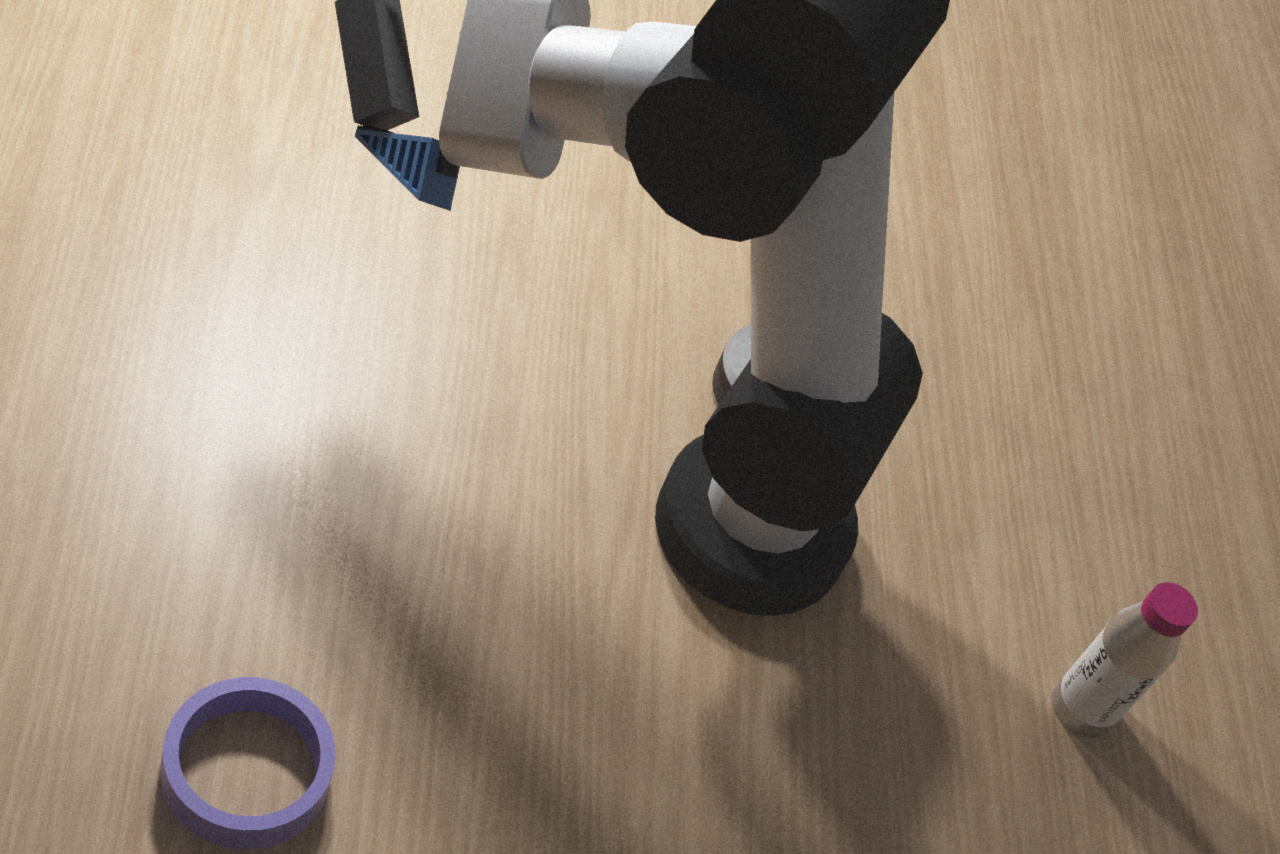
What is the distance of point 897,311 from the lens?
1.413 m

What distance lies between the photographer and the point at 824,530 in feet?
4.033

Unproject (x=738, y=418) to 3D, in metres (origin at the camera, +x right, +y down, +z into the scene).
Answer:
(0.056, -0.005, 1.110)

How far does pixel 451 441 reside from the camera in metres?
1.242

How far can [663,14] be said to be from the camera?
5.076 ft

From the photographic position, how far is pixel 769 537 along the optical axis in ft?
3.922

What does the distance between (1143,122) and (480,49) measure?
2.453 feet

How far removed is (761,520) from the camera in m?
1.184

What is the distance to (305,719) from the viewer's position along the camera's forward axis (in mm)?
1077

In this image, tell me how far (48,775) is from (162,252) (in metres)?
0.382

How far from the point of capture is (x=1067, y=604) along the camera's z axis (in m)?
1.288

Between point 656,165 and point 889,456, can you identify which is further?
point 889,456

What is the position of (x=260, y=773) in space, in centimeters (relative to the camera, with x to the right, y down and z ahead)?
(-21.0, 19.2, 107.3)

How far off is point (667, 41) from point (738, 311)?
0.393 m

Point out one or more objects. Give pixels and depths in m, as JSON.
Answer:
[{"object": "bottle", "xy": [1124, 661], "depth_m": 1.163}, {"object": "block", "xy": [377, 62], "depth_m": 1.117}]

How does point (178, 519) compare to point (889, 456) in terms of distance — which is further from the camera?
point (889, 456)

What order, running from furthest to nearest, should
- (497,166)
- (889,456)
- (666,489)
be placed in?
1. (889,456)
2. (666,489)
3. (497,166)

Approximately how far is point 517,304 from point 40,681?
41.9cm
